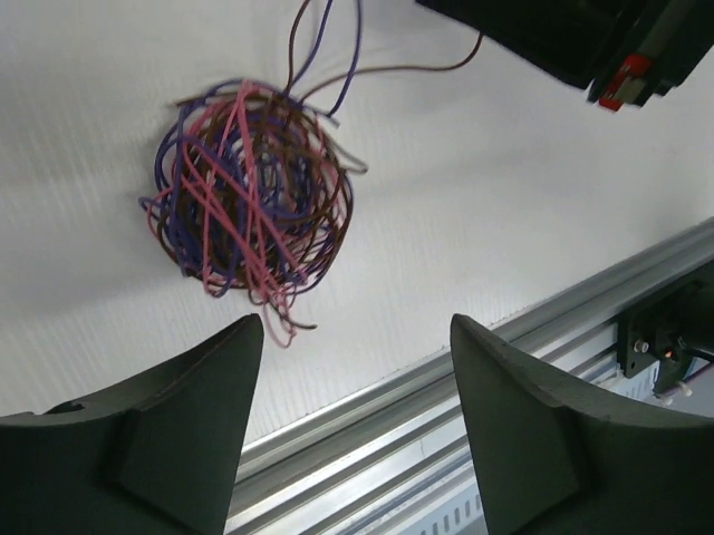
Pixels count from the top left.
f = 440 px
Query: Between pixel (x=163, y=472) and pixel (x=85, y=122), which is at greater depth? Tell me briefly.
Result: Pixel (x=85, y=122) is deeper.
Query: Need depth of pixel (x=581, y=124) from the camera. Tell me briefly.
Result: Estimated at 30.9 centimetres.
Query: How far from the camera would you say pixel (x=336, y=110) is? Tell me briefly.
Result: Its depth is about 21.9 centimetres.
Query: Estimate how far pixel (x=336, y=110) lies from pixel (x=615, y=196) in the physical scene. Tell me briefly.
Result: Just about 25.4 centimetres.
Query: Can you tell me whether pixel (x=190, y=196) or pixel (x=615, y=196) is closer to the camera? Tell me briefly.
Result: It's pixel (x=190, y=196).
